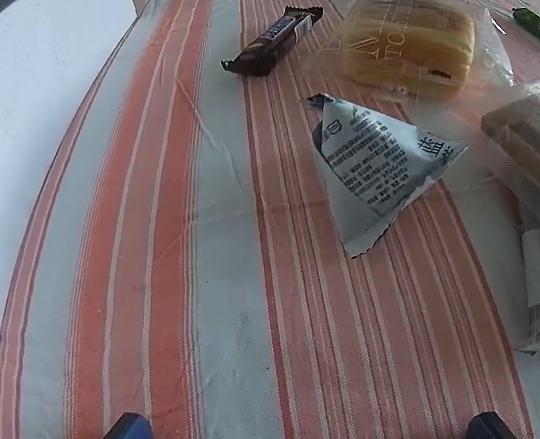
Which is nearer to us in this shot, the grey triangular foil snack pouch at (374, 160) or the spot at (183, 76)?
grey triangular foil snack pouch at (374, 160)
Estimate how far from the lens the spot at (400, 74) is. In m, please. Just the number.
0.169
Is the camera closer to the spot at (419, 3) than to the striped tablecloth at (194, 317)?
Nope.
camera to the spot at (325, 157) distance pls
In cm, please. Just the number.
11.9
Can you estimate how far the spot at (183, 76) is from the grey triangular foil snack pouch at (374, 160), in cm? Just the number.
15.4
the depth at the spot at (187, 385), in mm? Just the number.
105
